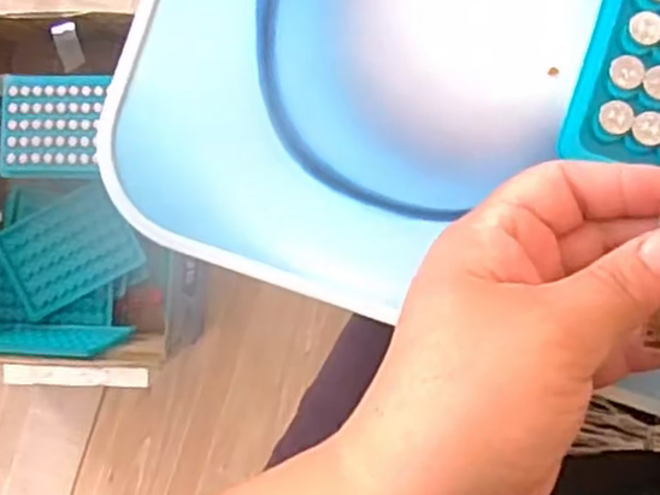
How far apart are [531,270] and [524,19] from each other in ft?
0.319

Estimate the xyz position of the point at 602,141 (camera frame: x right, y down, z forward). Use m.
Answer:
(0.093, -0.036, 0.254)

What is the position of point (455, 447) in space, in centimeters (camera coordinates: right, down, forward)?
(3.2, 4.9, 20.0)

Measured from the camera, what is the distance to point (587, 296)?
21.4 cm

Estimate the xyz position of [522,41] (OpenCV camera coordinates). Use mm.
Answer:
(70, -75, 268)

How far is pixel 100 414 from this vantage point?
2.785ft

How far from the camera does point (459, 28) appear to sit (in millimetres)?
271

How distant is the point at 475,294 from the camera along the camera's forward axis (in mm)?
216

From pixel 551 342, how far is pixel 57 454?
75.9 cm

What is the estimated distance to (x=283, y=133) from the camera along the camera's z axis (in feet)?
0.913

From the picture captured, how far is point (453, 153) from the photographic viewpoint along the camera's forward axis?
0.274 metres

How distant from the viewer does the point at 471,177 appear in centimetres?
27.3

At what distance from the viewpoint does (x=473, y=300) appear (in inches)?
8.48

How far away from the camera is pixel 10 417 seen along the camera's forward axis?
854mm

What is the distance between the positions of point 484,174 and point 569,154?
0.031 m
